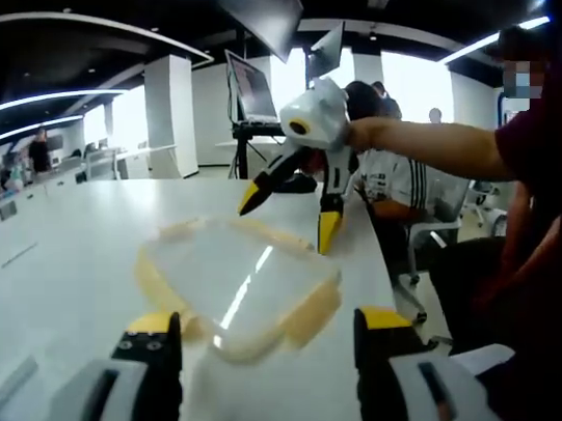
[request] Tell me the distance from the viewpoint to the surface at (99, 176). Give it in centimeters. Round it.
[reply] It's 202 cm away.
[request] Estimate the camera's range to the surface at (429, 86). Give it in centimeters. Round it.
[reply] Estimated at 294 cm.
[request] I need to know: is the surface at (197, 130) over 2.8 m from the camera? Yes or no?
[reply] Yes.
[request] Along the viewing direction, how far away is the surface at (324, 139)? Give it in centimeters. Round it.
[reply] 24 cm from the camera.
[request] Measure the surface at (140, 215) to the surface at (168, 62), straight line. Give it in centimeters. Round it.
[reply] Just about 450 cm.
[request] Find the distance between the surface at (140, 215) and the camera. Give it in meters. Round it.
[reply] Maybe 0.36 m.
